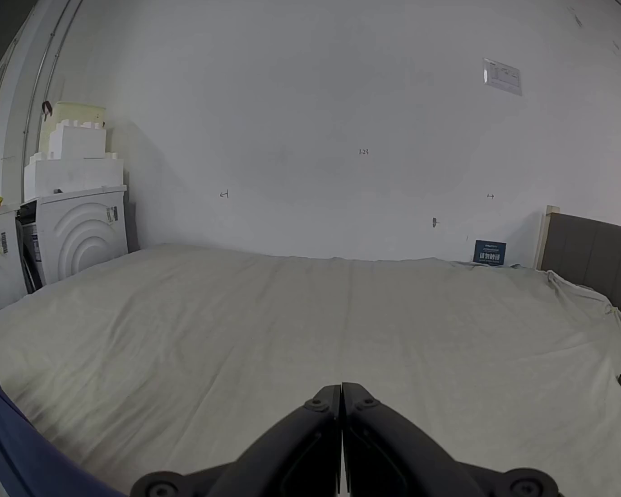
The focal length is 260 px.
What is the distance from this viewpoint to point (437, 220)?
3.434 ft

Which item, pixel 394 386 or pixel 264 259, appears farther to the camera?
pixel 264 259

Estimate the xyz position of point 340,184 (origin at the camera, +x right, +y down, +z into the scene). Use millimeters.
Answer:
(125, -279, 1092)

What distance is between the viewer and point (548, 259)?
32.33 inches

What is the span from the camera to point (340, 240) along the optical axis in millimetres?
1137

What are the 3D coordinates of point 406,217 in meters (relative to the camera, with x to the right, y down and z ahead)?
(0.418, -0.143, 1.069)

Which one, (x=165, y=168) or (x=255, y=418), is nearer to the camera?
(x=255, y=418)

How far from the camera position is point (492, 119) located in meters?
0.900

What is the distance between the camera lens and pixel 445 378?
32.5 centimetres

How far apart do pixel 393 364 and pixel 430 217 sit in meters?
0.850

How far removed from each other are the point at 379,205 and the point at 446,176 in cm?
33.4

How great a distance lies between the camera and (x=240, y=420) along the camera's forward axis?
266 millimetres

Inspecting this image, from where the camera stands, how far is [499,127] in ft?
2.953

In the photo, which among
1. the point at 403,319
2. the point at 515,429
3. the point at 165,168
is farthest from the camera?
the point at 165,168

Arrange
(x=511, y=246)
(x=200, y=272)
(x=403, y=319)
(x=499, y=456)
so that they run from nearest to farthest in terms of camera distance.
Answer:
(x=499, y=456), (x=403, y=319), (x=200, y=272), (x=511, y=246)

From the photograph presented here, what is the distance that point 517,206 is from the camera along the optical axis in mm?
952

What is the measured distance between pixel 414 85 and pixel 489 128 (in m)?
0.396

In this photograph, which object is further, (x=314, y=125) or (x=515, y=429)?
(x=314, y=125)

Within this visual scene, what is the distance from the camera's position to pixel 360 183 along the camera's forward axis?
3.531 feet

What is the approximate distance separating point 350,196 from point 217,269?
619mm

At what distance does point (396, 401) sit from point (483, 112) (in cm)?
124.6

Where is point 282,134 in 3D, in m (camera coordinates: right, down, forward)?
(-0.134, -0.510, 1.088)

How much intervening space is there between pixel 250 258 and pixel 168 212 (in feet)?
2.059
